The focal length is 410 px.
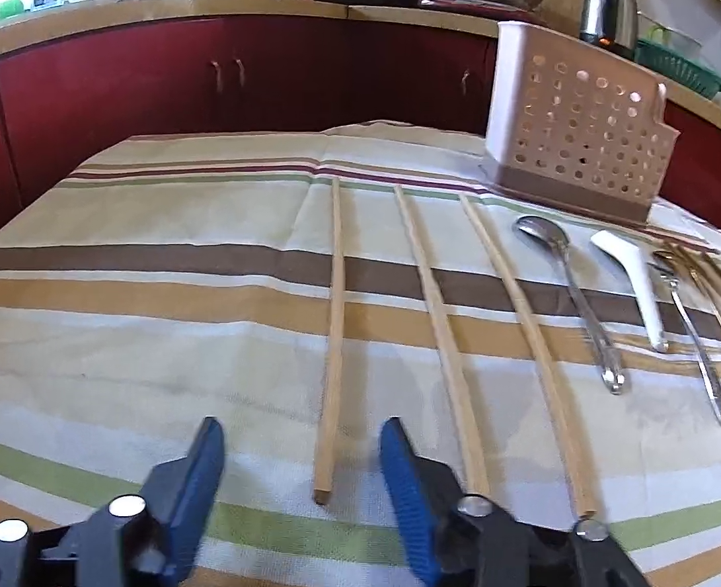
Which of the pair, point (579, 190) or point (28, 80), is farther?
point (28, 80)

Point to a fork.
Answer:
(694, 338)

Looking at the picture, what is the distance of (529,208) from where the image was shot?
0.973 ft

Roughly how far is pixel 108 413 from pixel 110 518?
0.072m

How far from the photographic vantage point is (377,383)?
14.5 cm

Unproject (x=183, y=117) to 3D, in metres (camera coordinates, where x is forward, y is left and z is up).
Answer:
(0.593, 0.286, 0.304)

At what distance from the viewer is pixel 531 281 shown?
8.39 inches

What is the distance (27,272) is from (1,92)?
383 mm

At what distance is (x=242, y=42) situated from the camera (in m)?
0.622

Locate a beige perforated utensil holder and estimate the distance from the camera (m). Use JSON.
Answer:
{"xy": [575, 133], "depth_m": 0.280}

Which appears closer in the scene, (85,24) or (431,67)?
(85,24)

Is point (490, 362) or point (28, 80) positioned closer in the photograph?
point (490, 362)

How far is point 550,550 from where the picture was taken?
0.065 meters

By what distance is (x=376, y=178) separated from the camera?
0.306 metres

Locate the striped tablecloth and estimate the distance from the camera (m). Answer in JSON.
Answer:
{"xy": [117, 312], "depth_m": 0.159}

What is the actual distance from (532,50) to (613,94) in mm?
78

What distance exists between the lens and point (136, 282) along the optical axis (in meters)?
0.177

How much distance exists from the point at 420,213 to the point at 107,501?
0.234 m

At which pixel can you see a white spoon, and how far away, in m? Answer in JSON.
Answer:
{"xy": [643, 287], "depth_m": 0.211}

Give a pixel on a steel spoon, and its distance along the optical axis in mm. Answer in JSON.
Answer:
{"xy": [571, 298], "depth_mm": 206}

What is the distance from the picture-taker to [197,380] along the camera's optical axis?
0.445 feet

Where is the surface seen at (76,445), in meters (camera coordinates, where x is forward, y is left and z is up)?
(0.105, 0.094, -0.050)
